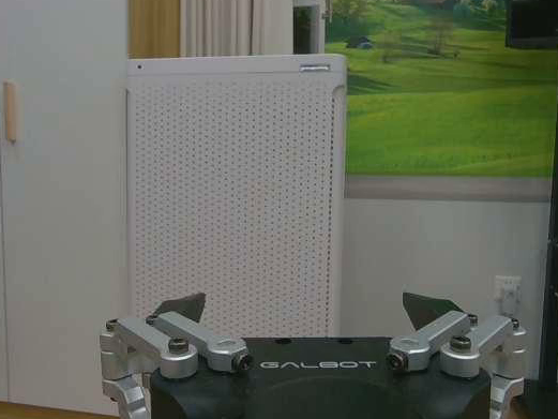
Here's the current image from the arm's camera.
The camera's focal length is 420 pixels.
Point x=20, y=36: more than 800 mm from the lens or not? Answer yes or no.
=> yes
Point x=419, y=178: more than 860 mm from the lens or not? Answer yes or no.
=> yes
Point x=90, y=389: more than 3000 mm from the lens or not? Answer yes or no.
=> no
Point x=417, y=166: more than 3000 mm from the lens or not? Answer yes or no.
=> no
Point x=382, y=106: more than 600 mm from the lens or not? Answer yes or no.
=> yes
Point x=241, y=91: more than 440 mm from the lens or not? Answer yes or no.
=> yes
